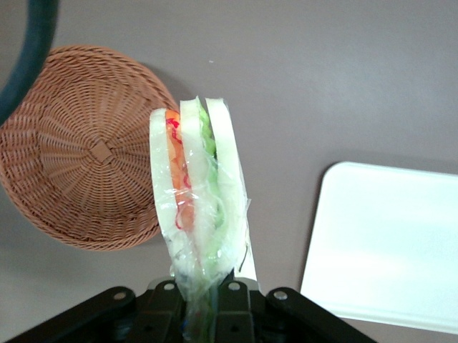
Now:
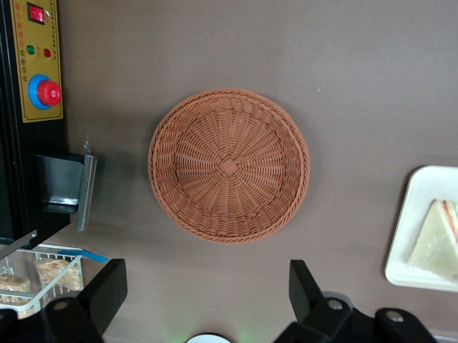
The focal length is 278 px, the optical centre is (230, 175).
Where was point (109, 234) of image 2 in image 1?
out of view
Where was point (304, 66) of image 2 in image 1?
[192, 30]
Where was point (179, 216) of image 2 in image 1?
[34, 211]
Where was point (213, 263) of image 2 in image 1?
[93, 278]
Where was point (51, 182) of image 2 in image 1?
out of view
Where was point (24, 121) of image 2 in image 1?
out of view
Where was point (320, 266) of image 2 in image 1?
hidden
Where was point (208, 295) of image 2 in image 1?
hidden
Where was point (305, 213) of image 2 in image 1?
hidden
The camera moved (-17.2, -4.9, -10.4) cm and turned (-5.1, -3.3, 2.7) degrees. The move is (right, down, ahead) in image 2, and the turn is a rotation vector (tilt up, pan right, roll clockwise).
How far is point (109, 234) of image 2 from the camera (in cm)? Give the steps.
Same point in image 1: out of view, so can't triangulate
Estimated depth ≈ 63.7 cm
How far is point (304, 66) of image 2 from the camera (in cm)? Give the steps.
Same point in image 1: (192, 30)
Lens distortion: small
Without the rotation = (192, 30) rotated by (5.1, 3.3, -2.7) degrees = (199, 0)
Shift in x = 199 - 304 = -105 px
Pixels from centre = 199 - 230 = -31 px
Depth = (focal length · move right - pixels from centre · move ahead) / shift = (278 · (-17.2) - (-31) · (-10.4)) / (-105) = (-4781.6 - 322.4) / (-105) = -5104 / (-105) = 48.6 cm
